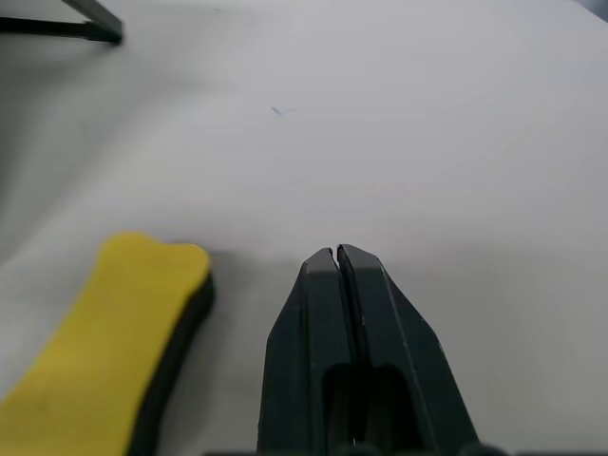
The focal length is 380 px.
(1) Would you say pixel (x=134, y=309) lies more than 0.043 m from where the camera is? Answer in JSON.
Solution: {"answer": true}
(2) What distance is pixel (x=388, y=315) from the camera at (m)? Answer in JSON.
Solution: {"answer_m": 0.066}
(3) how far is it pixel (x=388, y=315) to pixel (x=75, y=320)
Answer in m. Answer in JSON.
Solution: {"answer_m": 0.073}
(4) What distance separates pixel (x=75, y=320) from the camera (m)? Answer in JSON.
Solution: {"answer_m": 0.089}
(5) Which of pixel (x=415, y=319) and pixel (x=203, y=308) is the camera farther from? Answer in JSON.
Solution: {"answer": "pixel (x=203, y=308)"}
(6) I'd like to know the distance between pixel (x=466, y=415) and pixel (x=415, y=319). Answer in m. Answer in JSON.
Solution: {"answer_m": 0.017}
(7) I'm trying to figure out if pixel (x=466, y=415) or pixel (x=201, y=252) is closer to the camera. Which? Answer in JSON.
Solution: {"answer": "pixel (x=466, y=415)"}
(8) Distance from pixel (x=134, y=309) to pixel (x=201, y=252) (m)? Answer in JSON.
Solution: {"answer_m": 0.022}
